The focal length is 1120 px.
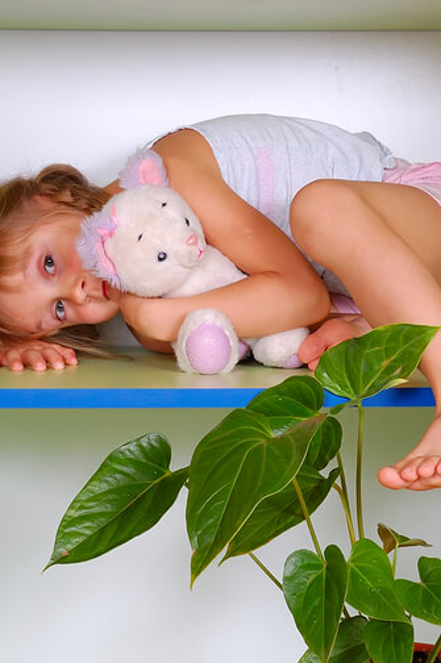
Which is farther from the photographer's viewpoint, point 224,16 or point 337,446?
point 224,16

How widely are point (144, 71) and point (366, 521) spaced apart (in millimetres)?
670

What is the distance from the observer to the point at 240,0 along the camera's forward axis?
48.4 inches

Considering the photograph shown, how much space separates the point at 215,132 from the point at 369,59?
10.2 inches

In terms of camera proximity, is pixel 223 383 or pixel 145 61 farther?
pixel 145 61

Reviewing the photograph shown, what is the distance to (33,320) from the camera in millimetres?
1370

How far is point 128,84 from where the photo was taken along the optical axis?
57.7 inches

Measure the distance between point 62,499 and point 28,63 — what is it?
579 millimetres

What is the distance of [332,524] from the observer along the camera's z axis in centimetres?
153

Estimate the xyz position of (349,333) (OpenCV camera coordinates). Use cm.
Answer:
(14, 0, 125)

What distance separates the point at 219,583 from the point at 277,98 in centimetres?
65

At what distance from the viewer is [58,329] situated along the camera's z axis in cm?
140

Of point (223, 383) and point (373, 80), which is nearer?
point (223, 383)

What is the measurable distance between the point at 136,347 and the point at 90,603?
1.14 feet

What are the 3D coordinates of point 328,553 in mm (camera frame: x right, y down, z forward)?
(91, 188, 970)

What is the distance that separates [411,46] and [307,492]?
690 millimetres

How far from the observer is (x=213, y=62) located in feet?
4.82

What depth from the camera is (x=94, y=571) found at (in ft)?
4.98

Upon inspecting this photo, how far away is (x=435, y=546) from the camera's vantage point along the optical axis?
154cm

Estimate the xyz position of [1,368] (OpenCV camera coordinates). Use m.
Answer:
(-0.24, 0.04, 1.26)

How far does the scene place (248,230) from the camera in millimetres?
1301
